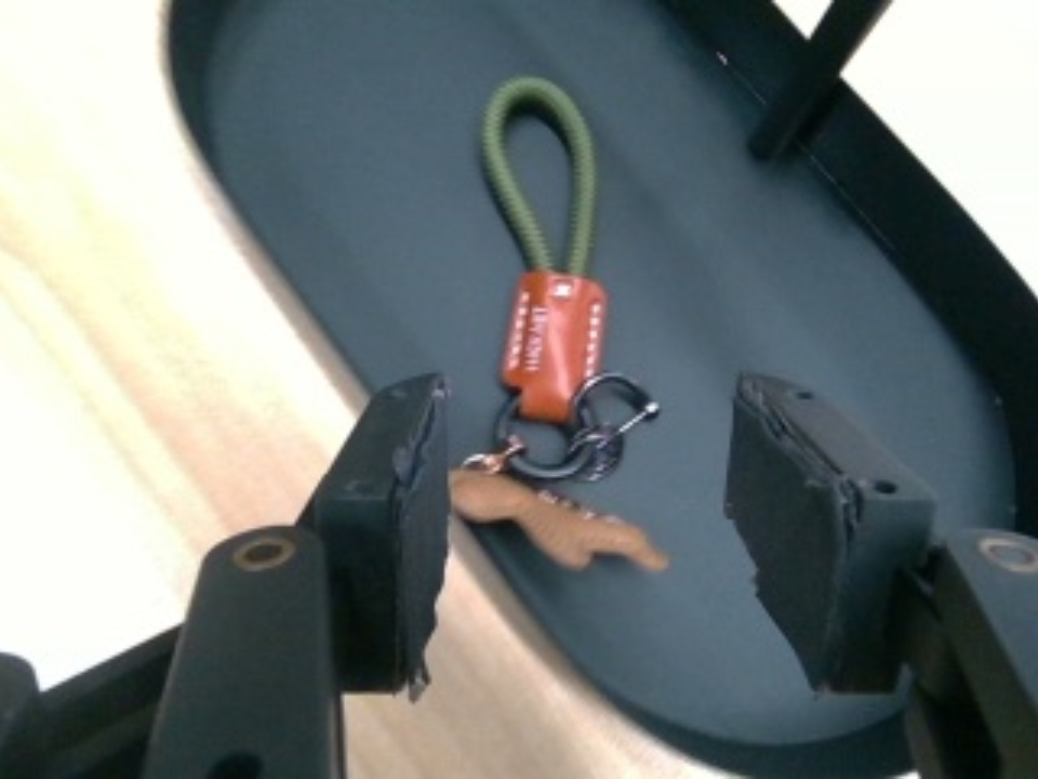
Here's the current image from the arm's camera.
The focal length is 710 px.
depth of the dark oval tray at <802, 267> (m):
0.211
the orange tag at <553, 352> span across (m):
0.026
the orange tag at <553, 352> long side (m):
0.042
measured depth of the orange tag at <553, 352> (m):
0.194
